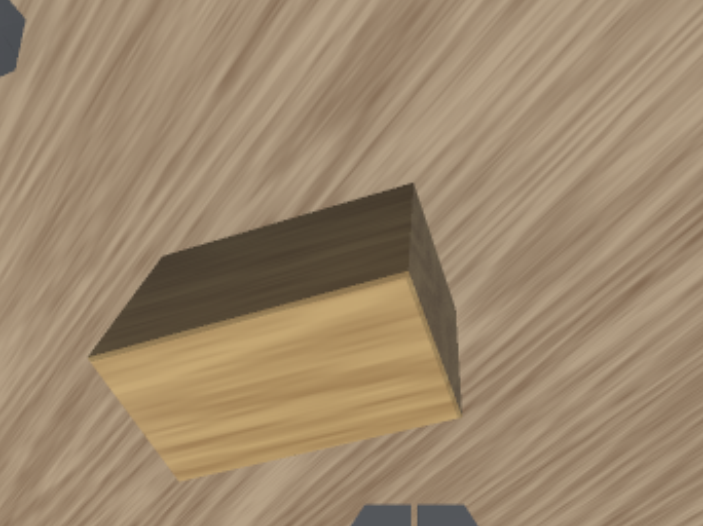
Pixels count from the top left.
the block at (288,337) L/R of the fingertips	left
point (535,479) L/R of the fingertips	right
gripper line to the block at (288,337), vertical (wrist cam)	up 1 cm
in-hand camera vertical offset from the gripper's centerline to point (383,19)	up 6 cm
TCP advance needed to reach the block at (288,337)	3 cm
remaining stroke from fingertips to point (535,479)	8 cm
